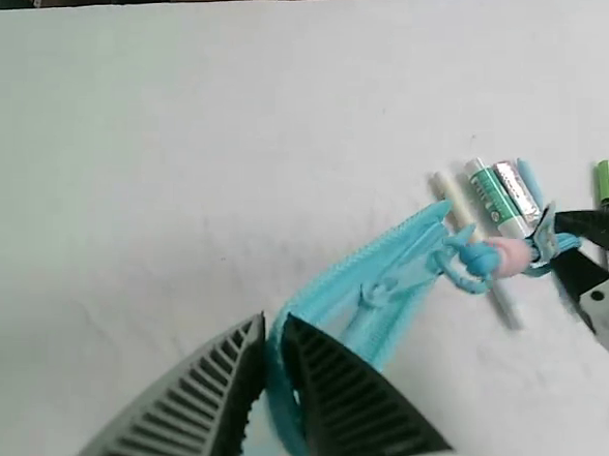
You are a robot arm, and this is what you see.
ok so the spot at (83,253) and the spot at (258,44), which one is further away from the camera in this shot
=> The more distant is the spot at (258,44).
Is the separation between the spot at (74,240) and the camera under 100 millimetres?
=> no
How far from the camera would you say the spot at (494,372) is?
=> Estimated at 330 millimetres.
